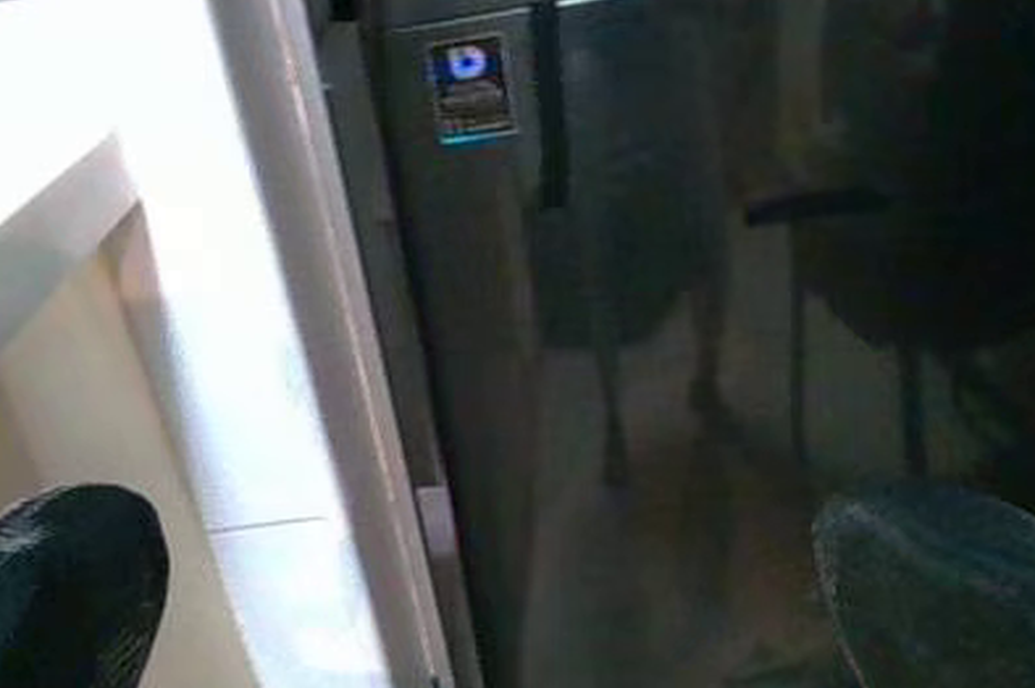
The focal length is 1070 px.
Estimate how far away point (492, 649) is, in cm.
88.1
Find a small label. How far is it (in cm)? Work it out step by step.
Location: (468, 69)
Opposite edges: (463, 43), (478, 141)
Apparent size = √((478 − 463)² + (141 − 43)²) = 99 px
Physical size ≈ 5.9 cm
Distance from the camera = focal length × physical size / apparent size = 1070 × 5.9 / 99 = 63.8 cm
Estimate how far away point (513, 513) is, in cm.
81.3
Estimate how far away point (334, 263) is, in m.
0.634
